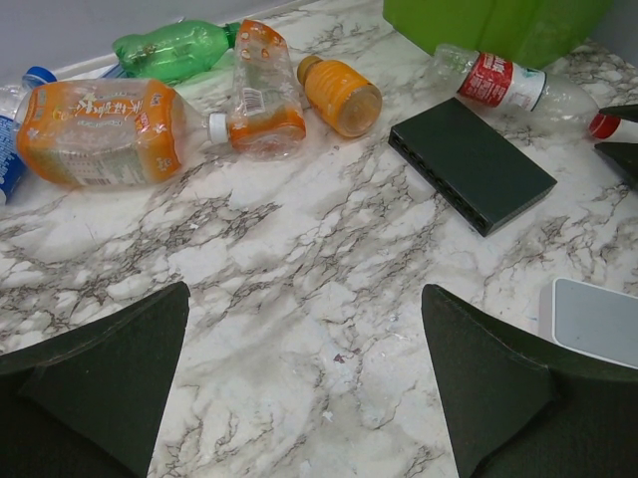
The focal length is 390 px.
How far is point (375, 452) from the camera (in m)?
0.299
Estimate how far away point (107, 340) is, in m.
0.093
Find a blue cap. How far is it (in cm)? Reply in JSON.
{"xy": [36, 77], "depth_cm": 44.4}
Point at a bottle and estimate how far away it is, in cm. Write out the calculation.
Location: (346, 100)
Edges: (319, 114), (355, 71)
Apparent span = sqrt((355 - 319)**2 + (114 - 71)**2) = 56 px
True span ~ 6.1 cm
Distance = focal length * true span / apparent span = 390 * 6.1 / 56 = 42.5 cm
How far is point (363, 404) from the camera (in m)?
0.316
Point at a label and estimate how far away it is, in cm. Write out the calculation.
Location: (496, 82)
Edges: (469, 73), (539, 97)
Apparent span = sqrt((539 - 469)**2 + (97 - 73)**2) = 74 px
True span ~ 8.2 cm
Distance = focal length * true span / apparent span = 390 * 8.2 / 74 = 43.2 cm
